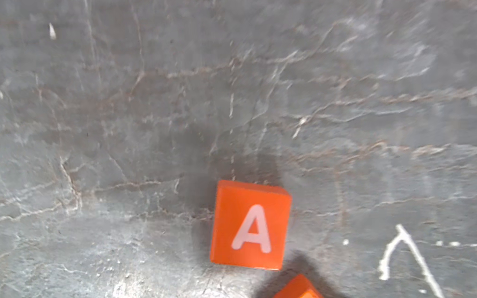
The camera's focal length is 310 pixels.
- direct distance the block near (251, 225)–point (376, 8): 98 millimeters.
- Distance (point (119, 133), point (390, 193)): 121 millimeters.
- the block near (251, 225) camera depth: 122 millimeters.
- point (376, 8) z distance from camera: 135 millimeters.
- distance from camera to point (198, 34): 131 millimeters.
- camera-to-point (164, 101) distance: 132 millimeters.
